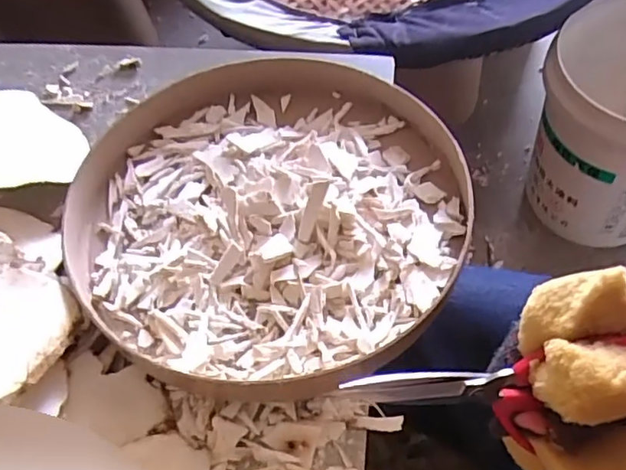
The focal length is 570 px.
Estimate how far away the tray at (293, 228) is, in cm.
46.3
